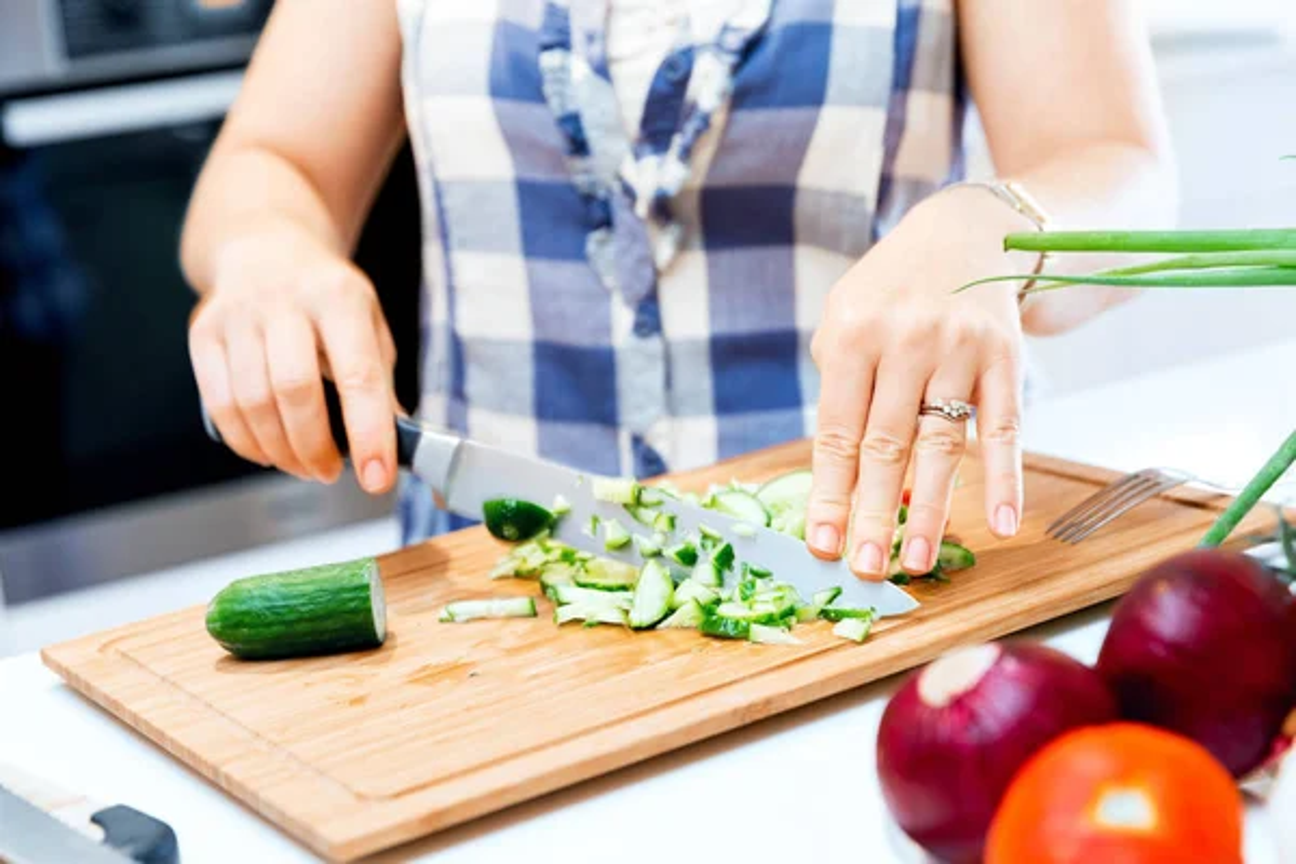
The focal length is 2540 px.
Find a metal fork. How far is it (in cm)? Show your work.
Position in the image: (1115, 502)
Endpoints: (1048, 534), (1182, 471)
Apparent span = √((1182 - 1048)² + (534 - 471)²) = 148 px
Physical span ≈ 6.1 cm
Distance from the camera = focal length × physical span / apparent span = 2540 × 6.1 / 148 = 104.7 cm
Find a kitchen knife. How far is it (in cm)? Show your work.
Position in the image: (547, 480)
Endpoints: (204, 415), (916, 603)
Apparent span = √((916 - 204)² + (603 - 415)²) = 736 px
Physical span ≈ 30.8 cm
Distance from the camera = focal length × physical span / apparent span = 2540 × 30.8 / 736 = 106.3 cm
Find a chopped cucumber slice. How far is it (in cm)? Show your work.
Position in the image: (489, 610)
Endpoints: (437, 618), (534, 605)
Apparent span = √((534 - 437)² + (618 - 605)²) = 98 px
Physical span ≈ 3.8 cm
Distance from the camera = focal length × physical span / apparent span = 2540 × 3.8 / 98 = 98.5 cm
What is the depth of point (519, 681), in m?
0.919
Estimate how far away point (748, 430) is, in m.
1.268
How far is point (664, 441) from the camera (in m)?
1.274
